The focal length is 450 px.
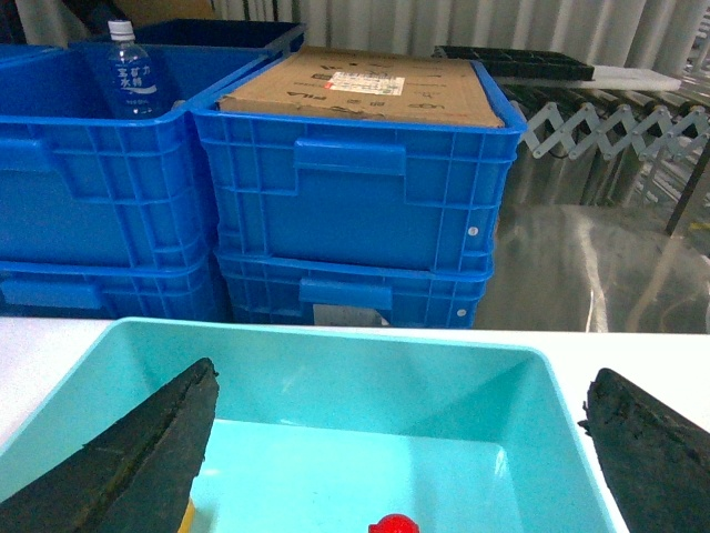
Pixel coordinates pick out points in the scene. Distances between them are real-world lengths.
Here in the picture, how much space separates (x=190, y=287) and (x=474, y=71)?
0.528 meters

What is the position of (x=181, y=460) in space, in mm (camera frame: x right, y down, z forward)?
(-34, 35, 84)

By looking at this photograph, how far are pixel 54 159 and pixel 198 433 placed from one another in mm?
416

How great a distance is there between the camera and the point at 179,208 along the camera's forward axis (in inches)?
17.45

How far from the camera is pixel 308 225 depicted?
1.539ft

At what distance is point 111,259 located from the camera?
46.6cm

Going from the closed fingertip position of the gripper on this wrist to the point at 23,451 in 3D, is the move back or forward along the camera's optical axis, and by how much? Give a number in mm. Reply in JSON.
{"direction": "forward", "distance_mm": 144}

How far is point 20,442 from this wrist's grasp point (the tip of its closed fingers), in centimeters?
25.1

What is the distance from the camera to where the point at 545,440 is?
0.290 m

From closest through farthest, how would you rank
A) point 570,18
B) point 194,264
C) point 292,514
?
1. point 292,514
2. point 194,264
3. point 570,18

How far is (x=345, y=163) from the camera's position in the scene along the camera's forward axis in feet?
1.356

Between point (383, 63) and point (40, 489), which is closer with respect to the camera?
point (40, 489)

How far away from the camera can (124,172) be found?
0.408 m

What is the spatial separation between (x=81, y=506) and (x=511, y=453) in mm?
335

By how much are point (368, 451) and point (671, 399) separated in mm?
288

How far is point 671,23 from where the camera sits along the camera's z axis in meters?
1.739

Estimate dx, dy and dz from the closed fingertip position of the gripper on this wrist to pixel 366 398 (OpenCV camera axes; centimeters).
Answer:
(-0.6, 7.2, 24.4)

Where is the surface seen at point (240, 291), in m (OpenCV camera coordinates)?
(-0.144, 0.019, 0.526)

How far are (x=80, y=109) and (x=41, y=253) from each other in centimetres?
37.0

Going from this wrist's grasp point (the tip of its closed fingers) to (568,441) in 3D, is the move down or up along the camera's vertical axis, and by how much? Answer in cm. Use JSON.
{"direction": "down", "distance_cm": 7.6}

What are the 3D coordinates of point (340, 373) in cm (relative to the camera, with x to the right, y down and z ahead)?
(-1.7, 7.4, 33.5)

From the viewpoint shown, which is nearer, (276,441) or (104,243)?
(276,441)

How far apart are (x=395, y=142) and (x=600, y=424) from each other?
0.348 metres

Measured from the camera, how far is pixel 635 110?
1.137 meters

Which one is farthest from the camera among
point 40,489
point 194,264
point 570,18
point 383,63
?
point 570,18

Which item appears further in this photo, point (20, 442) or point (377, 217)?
point (377, 217)

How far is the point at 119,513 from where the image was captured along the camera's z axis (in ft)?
0.222
